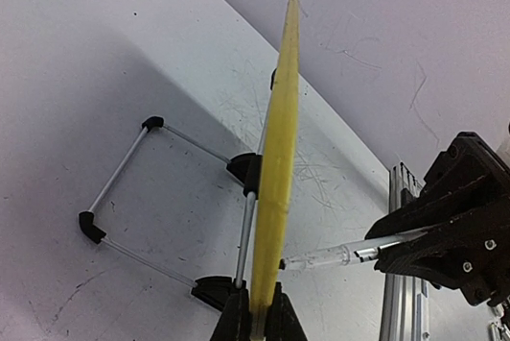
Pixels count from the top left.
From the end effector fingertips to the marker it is 5 centimeters.
